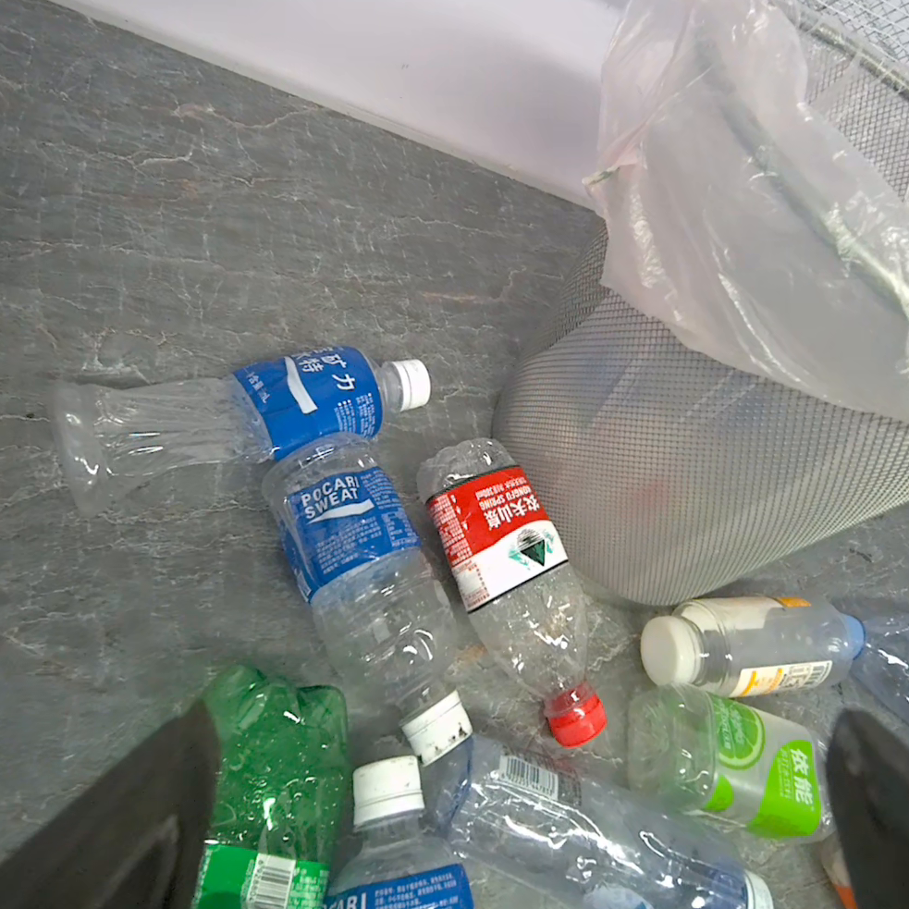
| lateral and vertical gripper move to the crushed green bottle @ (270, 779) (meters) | 0.101 to the left / 0.175 down |
